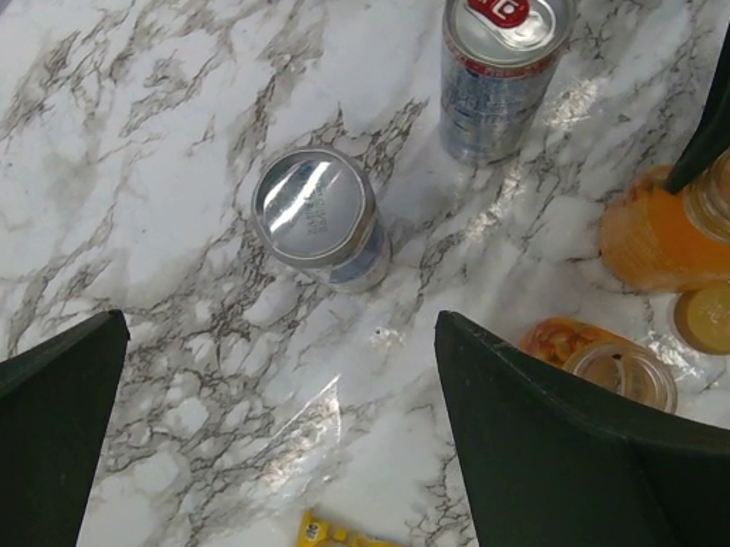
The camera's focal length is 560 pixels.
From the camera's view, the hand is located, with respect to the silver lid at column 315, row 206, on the left.
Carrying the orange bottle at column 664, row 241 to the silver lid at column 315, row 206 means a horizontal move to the left in the frame.
